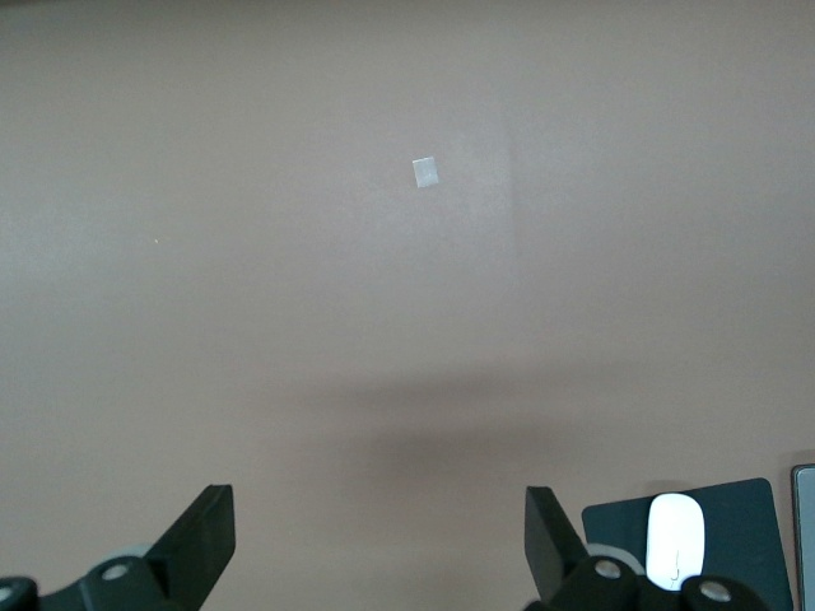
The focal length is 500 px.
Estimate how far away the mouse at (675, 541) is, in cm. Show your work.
Physical size ≈ 6.0 cm
Edges: (647, 541), (704, 541)
Apparent size = 704 − 647 = 57 px
Distance = focal length × physical size ÷ apparent size = 500 × 6.0 ÷ 57 = 52.6 cm
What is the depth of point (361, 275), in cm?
56.3
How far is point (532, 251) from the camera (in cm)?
54.2
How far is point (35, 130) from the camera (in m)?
0.583
